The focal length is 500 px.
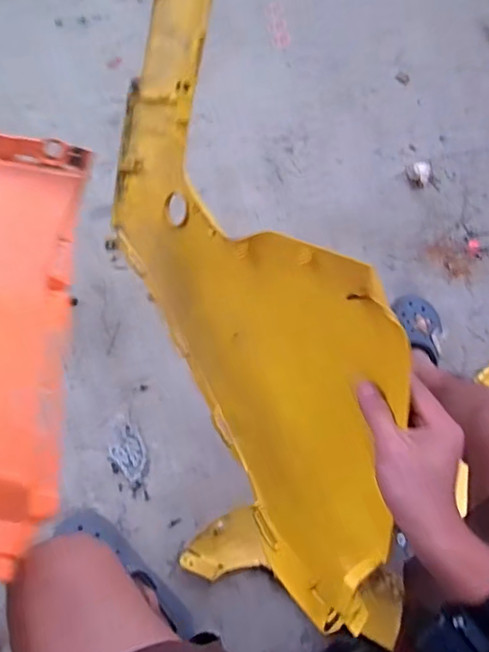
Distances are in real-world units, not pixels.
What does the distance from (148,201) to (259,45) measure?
107.2 centimetres

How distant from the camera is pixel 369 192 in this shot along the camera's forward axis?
1.20m

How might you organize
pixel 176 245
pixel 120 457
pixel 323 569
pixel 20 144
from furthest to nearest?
pixel 120 457 → pixel 176 245 → pixel 323 569 → pixel 20 144

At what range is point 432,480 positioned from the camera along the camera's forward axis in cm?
39.7

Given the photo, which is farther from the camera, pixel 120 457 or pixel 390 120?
pixel 390 120

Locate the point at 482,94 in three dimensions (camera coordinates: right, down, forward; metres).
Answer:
(0.717, -0.696, 1.390)

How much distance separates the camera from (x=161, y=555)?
35.19 inches

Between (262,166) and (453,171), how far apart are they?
0.51 meters

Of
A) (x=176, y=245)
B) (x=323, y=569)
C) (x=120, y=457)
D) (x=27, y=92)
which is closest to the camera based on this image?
(x=323, y=569)

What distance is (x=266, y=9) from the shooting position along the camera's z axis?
1.41 metres

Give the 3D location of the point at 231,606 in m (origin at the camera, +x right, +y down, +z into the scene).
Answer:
(-0.019, 0.434, 0.877)

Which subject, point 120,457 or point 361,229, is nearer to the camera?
point 120,457

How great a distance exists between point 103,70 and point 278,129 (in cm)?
51.8

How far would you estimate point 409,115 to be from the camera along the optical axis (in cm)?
132.7

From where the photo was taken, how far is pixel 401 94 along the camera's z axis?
1.37m

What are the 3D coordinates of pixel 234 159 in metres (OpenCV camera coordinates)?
(-0.025, -0.427, 1.214)

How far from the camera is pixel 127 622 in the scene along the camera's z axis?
18.13 inches

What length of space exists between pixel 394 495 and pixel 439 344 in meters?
0.66

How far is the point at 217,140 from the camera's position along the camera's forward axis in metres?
1.24

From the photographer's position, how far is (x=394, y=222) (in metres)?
1.16

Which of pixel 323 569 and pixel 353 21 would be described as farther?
pixel 353 21

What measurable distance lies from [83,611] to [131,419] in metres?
0.53

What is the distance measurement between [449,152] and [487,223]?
0.761 feet
